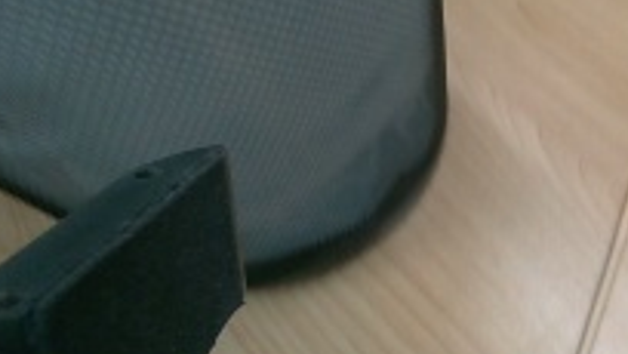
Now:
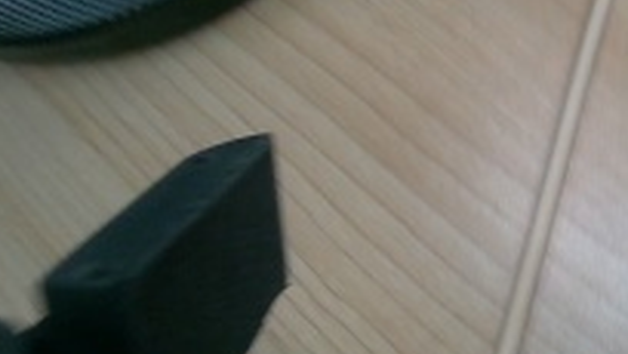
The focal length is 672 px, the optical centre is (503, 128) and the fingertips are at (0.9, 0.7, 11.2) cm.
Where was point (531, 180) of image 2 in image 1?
out of view
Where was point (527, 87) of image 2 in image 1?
[551, 346]
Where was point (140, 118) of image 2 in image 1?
[284, 339]
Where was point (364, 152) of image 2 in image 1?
out of view
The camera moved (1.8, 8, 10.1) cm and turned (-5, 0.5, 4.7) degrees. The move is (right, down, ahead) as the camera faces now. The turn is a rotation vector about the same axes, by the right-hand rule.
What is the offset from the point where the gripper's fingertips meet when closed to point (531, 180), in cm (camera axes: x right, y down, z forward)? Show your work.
Same point in image 1: out of view, so can't triangulate
Estimated depth ≈ 18.8 cm
Right of the camera = (x - centre x) × depth / focal length = (531 - 503) × 18.8 / 672 = 0.8 cm
Down from the camera = (y - centre y) × depth / focal length = (180 - 128) × 18.8 / 672 = 1.5 cm
From the fingertips = (right, down, depth) - fingertips = (0.8, 1.5, 18.8) - (0.9, 0.7, 11.2) = (-0.1, 0.8, 7.6) cm
Would the fingertips close on that exact spot? no
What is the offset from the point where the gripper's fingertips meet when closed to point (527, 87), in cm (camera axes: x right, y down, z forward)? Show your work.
Same point in image 1: (551, 346)
Lens distortion: small
Without the rotation = (551, 346) rotated by (5, -0.5, -4.7) degrees = (559, 278)
Shift in y = 278 - 87 = 191 px
Pixels from centre = 278 - 128 = 150 px
Depth = (focal length × move down - pixels from centre × move ahead) / shift = (672 × 8 - 150 × 10.1) / 191 = (5376 - 1515) / 191 = 3861 / 191 = 20.2 cm
Right of the camera = (x - centre x) × depth / focal length = (527 - 503) × 20.2 / 672 = 0.7 cm
Down from the camera = (y - centre y) × depth / focal length = (87 - 128) × 20.2 / 672 = -1.2 cm
From the fingertips = (right, down, depth) - fingertips = (0.7, -1.2, 20.2) - (0.9, 0.7, 11.2) = (-0.2, -1.9, 9.0) cm
Would the fingertips close on that exact spot? no
